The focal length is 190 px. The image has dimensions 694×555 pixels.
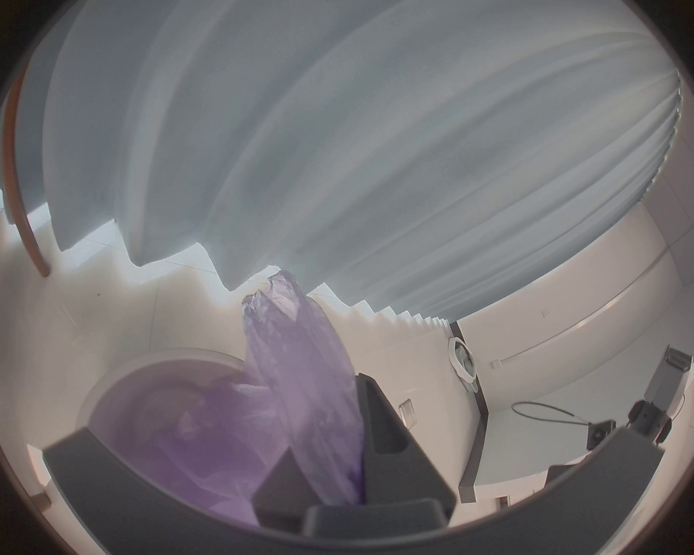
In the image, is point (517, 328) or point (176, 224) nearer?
point (176, 224)

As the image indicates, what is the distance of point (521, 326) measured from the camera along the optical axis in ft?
4.815

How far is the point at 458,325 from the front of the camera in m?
1.875

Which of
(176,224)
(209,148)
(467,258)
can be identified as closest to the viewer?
(209,148)

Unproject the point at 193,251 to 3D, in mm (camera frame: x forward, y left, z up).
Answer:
(392, 368, 63)

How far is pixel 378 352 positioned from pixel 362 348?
95 mm

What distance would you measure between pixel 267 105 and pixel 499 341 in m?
2.315

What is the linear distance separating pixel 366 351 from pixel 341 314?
0.181 m

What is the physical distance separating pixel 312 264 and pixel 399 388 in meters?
0.646

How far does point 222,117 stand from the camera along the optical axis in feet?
0.545

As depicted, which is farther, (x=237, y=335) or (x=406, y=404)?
(x=406, y=404)

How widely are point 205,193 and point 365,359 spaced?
70.8 cm

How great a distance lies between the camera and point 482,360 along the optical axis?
164.8 cm

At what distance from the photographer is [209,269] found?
42.5cm

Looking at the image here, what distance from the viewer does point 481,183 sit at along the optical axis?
334 millimetres

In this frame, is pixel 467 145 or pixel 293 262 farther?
pixel 293 262

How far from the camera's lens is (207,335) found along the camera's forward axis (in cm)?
37.9

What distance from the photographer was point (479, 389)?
158.1 centimetres

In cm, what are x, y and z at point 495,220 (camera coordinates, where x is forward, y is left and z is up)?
(45.2, -41.9, 16.1)

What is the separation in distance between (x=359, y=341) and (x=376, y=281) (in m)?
0.254

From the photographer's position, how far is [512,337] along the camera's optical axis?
1.512m

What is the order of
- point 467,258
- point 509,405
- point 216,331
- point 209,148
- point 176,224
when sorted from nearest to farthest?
point 209,148 → point 176,224 → point 216,331 → point 467,258 → point 509,405

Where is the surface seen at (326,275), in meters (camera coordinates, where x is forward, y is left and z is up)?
(0.562, 0.060, 0.006)
